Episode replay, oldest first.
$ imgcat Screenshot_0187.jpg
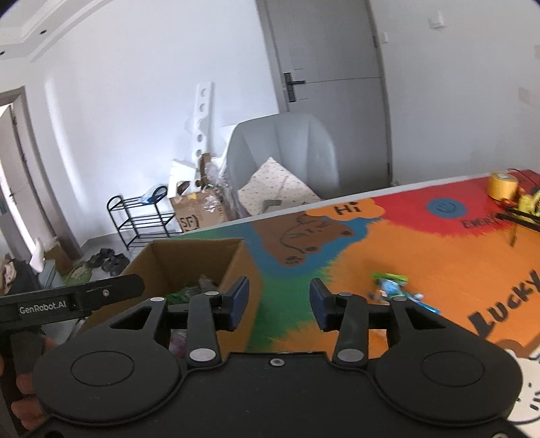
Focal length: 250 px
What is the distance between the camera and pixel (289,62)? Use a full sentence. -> The estimated depth of pixel (289,62) from the camera is 1.60 m.
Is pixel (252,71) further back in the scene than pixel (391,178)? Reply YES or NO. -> NO.
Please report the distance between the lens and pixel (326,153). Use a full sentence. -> From the lens, pixel (326,153) is about 1.02 m away.
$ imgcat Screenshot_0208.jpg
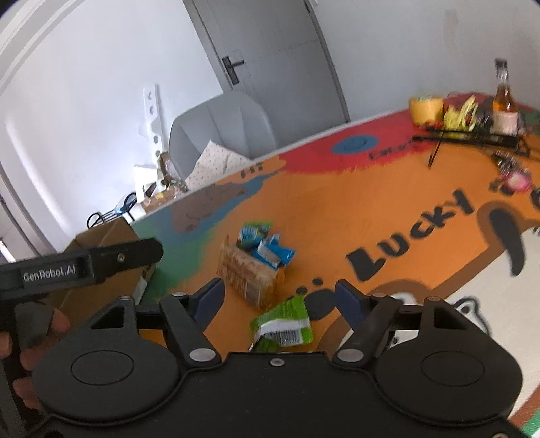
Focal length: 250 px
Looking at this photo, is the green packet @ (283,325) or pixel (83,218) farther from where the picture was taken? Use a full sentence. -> Of the green packet @ (283,325) and pixel (83,218), the one sitting further away is pixel (83,218).
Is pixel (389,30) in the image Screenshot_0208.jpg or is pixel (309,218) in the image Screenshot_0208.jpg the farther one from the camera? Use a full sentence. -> For pixel (389,30) in the image Screenshot_0208.jpg versus pixel (309,218) in the image Screenshot_0208.jpg, the deeper object is pixel (389,30) in the image Screenshot_0208.jpg.
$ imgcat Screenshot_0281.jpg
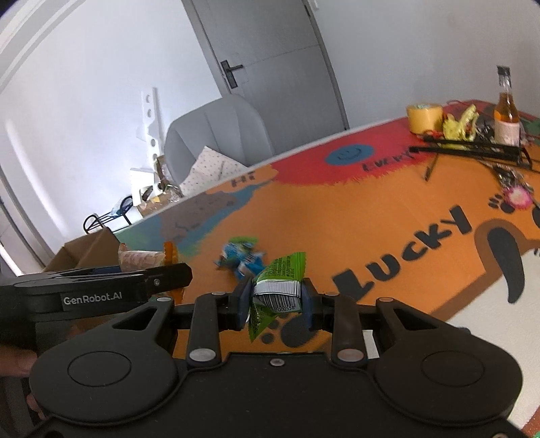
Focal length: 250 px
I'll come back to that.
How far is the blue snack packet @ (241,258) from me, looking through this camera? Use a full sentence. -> The depth at the blue snack packet @ (241,258) is 0.27 m.
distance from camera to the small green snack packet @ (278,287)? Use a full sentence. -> From where the picture was taken, the small green snack packet @ (278,287) is about 0.13 m away.
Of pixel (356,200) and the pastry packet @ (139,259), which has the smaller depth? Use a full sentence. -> Of pixel (356,200) and the pastry packet @ (139,259), the camera is closer to the pastry packet @ (139,259).
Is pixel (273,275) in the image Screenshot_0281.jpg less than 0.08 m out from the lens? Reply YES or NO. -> NO.
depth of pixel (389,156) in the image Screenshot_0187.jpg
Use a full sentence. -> The distance from the camera to pixel (389,156) in the image Screenshot_0187.jpg comes out to 1.96 m.
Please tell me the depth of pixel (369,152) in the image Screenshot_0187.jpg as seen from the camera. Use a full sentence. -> Looking through the camera, pixel (369,152) in the image Screenshot_0187.jpg is about 1.96 m away.
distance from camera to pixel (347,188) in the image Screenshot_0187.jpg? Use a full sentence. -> Pixel (347,188) in the image Screenshot_0187.jpg lies at roughly 2.10 m from the camera.
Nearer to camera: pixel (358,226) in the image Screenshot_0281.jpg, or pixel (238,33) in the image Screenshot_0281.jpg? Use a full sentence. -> Depth-wise, of pixel (358,226) in the image Screenshot_0281.jpg and pixel (238,33) in the image Screenshot_0281.jpg, the nearer is pixel (358,226) in the image Screenshot_0281.jpg.
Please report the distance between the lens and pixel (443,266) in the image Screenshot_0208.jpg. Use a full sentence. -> Pixel (443,266) in the image Screenshot_0208.jpg sits 0.19 m from the camera.
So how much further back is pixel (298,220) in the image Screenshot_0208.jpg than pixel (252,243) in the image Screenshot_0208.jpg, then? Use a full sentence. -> The extra depth of pixel (298,220) in the image Screenshot_0208.jpg over pixel (252,243) in the image Screenshot_0208.jpg is 0.04 m.
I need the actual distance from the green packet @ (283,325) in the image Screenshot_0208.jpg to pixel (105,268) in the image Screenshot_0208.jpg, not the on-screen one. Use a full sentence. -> The straight-line distance between the green packet @ (283,325) in the image Screenshot_0208.jpg and pixel (105,268) in the image Screenshot_0208.jpg is 0.12 m.
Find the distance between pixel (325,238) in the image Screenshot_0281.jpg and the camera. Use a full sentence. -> Pixel (325,238) in the image Screenshot_0281.jpg is at a depth of 0.29 m.
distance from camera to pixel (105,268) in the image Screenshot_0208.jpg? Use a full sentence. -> In camera coordinates, pixel (105,268) in the image Screenshot_0208.jpg has a depth of 0.12 m.
